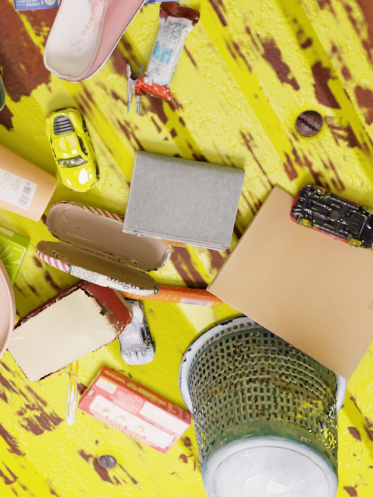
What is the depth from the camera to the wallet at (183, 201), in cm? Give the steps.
Opposite edges: (129, 191), (237, 211)
True size across the view ≈ 13.1 cm
Size in pixels = √((237 − 129)² + (211 − 191)²) = 110 px
Focal length ≈ 630 px
Depth = focal length × true size / size in pixels = 630 × 13.1 / 110 = 75.0 cm
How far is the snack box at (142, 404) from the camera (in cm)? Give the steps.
Opposite edges: (89, 385), (181, 436)
True size across the view ≈ 15.4 cm
Size in pixels = √((181 − 89)² + (436 − 385)²) = 105 px
Depth = focal length × true size / size in pixels = 630 × 15.4 / 105 = 92.4 cm
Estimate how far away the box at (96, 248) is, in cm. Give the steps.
Opposite edges: (46, 217), (168, 259)
True size across the view ≈ 15.8 cm
Size in pixels = √((168 − 46)² + (259 − 217)²) = 129 px
Depth = focal length × true size / size in pixels = 630 × 15.8 / 129 = 77.2 cm
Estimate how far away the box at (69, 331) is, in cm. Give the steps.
Opposite edges: (14, 360), (121, 296)
True size across the view ≈ 16.4 cm
Size in pixels = √((121 − 14)² + (360 − 296)²) = 125 px
Depth = focal length × true size / size in pixels = 630 × 16.4 / 125 = 82.7 cm
